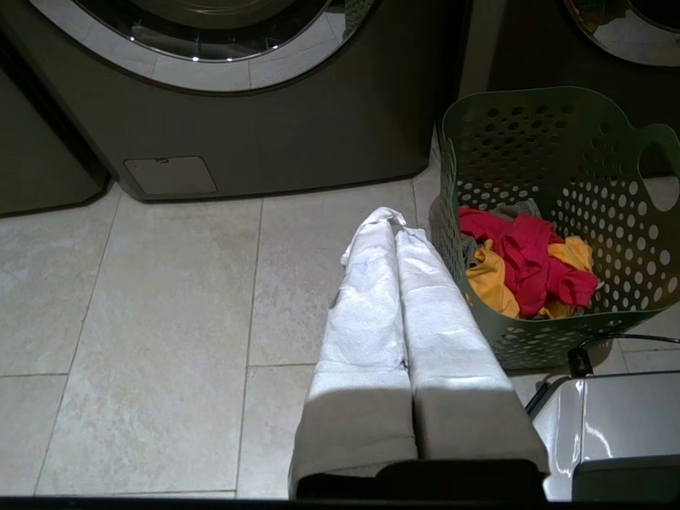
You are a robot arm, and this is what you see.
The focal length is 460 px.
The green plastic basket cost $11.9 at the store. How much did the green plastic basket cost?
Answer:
$11.9
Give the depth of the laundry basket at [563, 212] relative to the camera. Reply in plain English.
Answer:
0.804 meters from the camera.
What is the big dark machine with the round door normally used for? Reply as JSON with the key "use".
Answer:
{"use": "washing or drying clothes"}
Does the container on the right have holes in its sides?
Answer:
Yes, its sides are full of holes.
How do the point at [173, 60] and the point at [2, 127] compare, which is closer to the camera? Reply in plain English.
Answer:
The point at [173, 60] is the nearer one.
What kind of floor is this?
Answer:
Light beige tile
